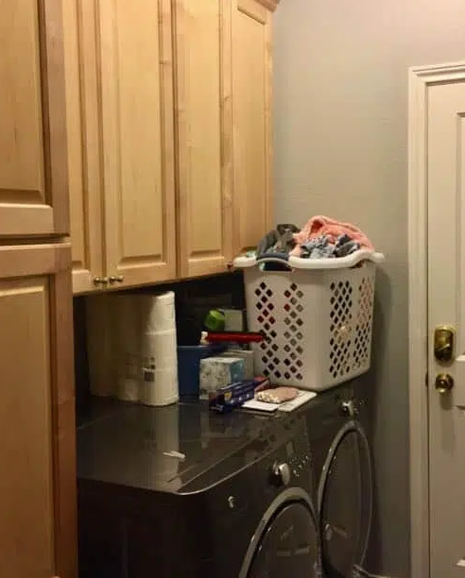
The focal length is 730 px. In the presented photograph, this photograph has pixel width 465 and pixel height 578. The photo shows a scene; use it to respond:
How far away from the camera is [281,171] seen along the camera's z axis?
2.86 metres

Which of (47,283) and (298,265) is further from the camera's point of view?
(298,265)

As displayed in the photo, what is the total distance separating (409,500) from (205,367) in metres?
1.06

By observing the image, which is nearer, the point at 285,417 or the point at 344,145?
the point at 285,417

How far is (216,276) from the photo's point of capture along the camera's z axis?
2.79m

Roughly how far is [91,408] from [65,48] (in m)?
1.01

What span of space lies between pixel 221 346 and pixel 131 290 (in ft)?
1.12

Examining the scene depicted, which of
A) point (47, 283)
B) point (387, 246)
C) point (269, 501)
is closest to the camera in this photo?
point (47, 283)

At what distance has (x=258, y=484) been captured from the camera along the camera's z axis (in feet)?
5.51

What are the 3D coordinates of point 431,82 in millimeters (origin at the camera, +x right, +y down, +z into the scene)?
(698, -724, 2542)

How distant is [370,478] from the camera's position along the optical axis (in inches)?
102

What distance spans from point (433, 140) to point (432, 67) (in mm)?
250

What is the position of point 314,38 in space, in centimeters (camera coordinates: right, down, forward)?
(31, -95, 275)

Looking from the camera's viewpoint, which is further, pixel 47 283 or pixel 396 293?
pixel 396 293

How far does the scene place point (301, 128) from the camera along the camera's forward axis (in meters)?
2.81

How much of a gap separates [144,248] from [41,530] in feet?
2.95

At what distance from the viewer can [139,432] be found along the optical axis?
1914 millimetres

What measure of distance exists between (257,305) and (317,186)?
64 centimetres

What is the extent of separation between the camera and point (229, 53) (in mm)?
2428

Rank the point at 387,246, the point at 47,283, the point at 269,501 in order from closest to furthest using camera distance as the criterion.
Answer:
the point at 47,283 < the point at 269,501 < the point at 387,246

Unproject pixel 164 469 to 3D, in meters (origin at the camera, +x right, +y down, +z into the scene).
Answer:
(-0.15, 0.40, 1.62)

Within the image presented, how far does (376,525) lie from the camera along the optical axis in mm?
2798

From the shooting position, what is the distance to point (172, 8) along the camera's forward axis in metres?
2.11
